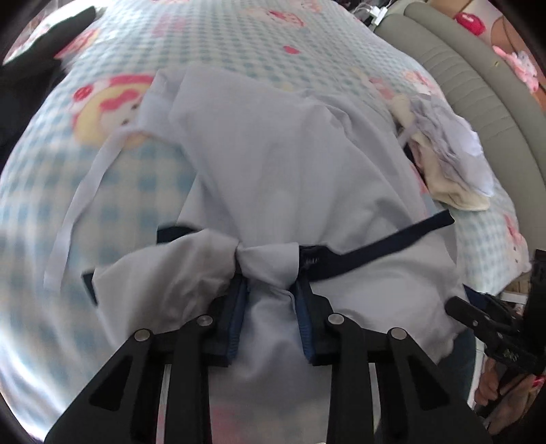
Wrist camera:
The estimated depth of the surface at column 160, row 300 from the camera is 9 cm.
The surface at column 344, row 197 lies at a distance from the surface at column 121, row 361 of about 17 cm.
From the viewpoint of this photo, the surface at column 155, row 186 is 14 cm away.
